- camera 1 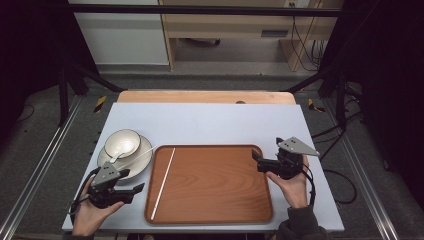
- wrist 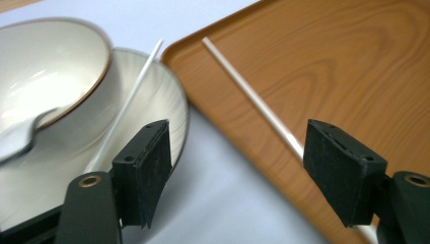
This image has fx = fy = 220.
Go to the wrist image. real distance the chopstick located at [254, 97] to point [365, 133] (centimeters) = 10.0
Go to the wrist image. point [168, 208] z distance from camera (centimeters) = 15.8
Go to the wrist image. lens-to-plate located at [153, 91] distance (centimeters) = 20.4
